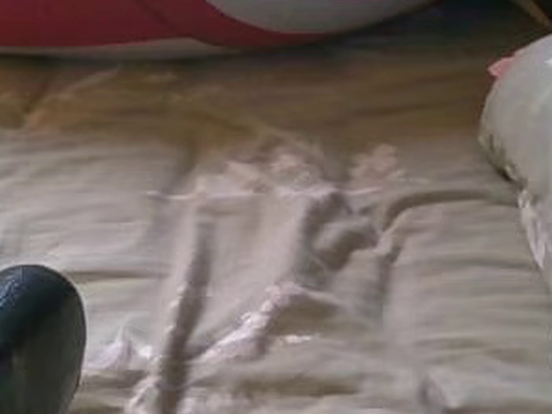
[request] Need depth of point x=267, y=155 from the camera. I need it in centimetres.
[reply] 62.6
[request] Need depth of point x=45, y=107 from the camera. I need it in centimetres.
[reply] 69.9
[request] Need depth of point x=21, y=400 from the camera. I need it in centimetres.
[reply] 7.6
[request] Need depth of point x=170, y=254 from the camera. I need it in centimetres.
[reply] 53.4
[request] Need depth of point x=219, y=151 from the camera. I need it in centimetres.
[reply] 63.5
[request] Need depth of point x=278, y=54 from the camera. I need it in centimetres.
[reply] 74.3
